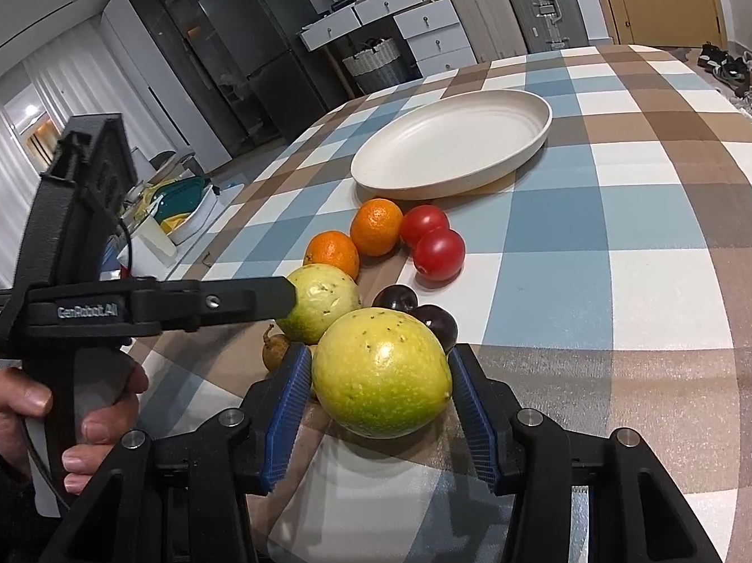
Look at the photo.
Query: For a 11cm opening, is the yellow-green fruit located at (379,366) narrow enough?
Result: yes
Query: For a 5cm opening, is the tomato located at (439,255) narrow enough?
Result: yes
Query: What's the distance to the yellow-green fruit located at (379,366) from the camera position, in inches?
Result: 4.0in
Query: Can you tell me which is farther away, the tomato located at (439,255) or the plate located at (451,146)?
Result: the plate
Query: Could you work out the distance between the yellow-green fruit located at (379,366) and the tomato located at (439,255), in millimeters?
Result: 100mm
